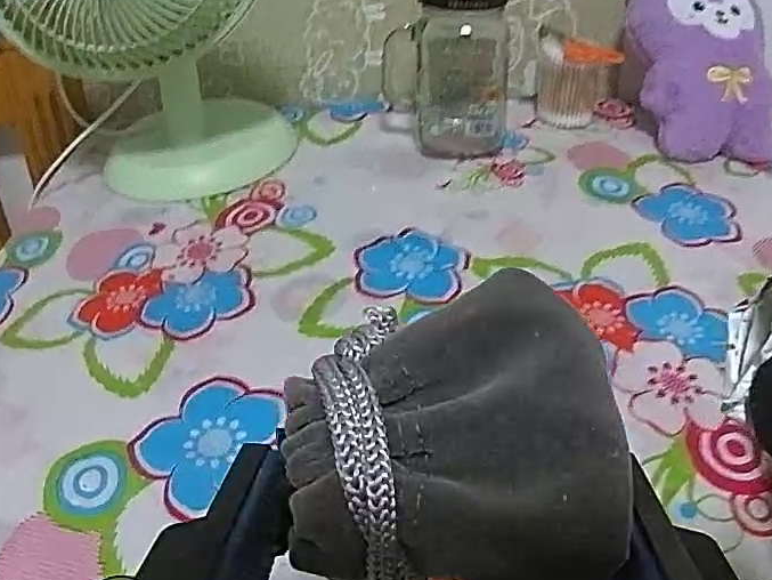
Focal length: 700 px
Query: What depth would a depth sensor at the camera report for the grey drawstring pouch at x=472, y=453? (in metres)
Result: That's 0.099m.
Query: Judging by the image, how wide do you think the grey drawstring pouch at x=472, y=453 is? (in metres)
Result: Best guess: 0.053m.
